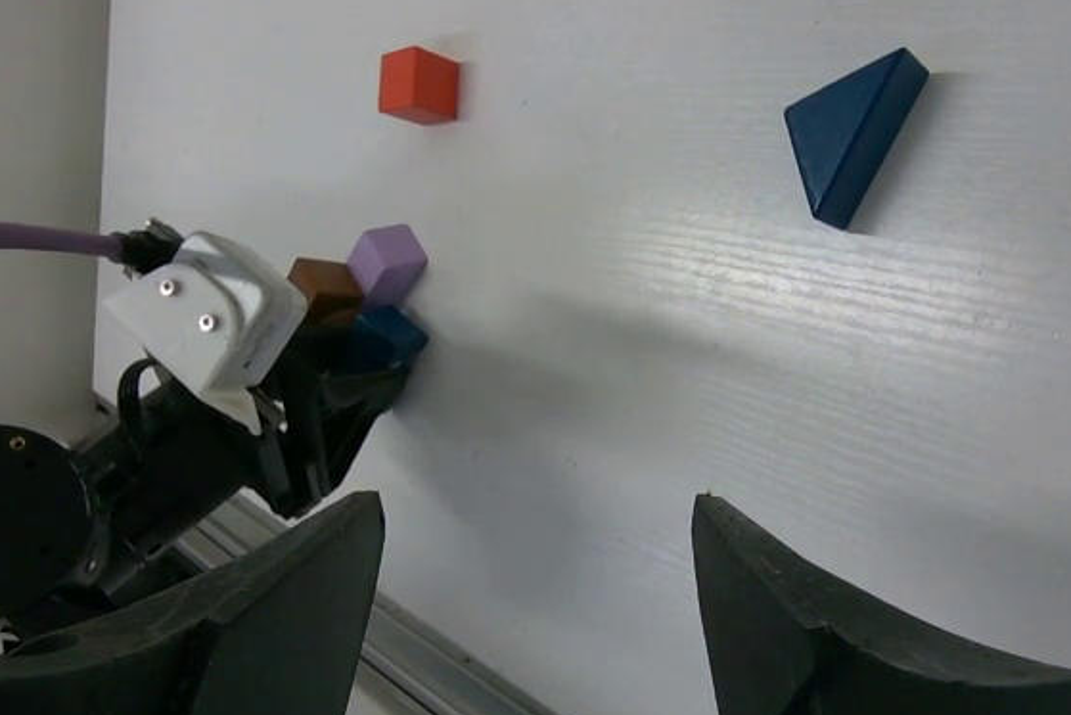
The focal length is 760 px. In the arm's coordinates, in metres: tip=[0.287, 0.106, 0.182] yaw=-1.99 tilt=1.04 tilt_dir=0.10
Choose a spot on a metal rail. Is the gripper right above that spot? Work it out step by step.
Metal rail: pixel (508, 700)
Spot straight below the gripper: (841, 459)
Offset right in the image ≈ -0.174 m
Offset up in the image ≈ -0.138 m
Image right, in the arm's axes = (cos(yaw), sin(yaw)) = (cos(-1.99), sin(-1.99)) = (-0.407, -0.913)
Image up, in the arm's axes = (-sin(yaw), cos(yaw)) = (0.913, -0.407)
Move = offset right · image right + offset up · image up = -0.174 · (-0.407, -0.913) + (-0.138) · (0.913, -0.407) = (-0.055, 0.215) m
Target = tip + move = (0.287, 0.106) + (-0.055, 0.215) = (0.232, 0.321) m
Distance to move = √((-0.055)² + 0.215²) = 0.222 m
Lined up (within 0.02 m)? 0.222 ≥ 0.02, so no
